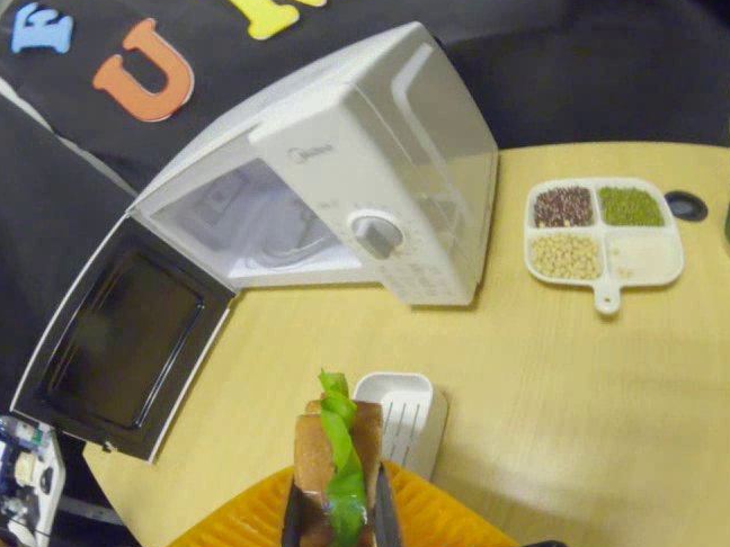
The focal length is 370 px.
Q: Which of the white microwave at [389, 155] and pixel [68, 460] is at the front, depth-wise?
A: the white microwave at [389, 155]
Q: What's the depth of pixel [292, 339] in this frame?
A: I'd say 17.2 inches.
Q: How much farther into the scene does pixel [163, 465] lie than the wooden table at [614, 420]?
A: Pixel [163, 465] sits 8.2 inches further back.
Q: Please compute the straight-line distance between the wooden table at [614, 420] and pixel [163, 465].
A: Just about 22.3 inches.
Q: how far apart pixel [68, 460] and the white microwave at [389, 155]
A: It's about 56.8 inches.
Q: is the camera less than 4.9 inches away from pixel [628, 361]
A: no
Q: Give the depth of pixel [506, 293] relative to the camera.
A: I'd say 12.7 inches.
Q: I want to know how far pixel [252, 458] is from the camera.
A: I'd estimate 13.1 inches.
